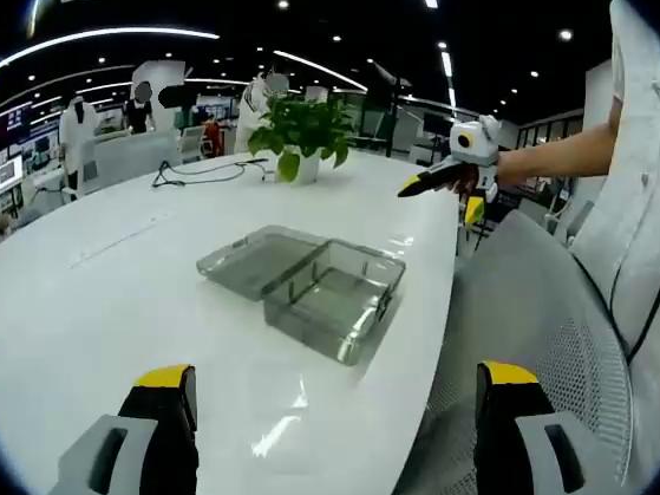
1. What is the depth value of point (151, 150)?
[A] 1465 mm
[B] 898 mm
[B] 898 mm
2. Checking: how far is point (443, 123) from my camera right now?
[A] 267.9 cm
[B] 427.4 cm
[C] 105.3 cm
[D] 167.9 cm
[B] 427.4 cm
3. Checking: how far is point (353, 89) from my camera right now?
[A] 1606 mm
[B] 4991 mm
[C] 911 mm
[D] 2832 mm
[B] 4991 mm
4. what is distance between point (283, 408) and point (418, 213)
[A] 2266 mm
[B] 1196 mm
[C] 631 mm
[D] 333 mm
[C] 631 mm
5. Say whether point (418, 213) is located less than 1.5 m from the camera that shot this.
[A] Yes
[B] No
[A] Yes
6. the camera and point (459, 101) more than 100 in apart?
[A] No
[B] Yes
[B] Yes
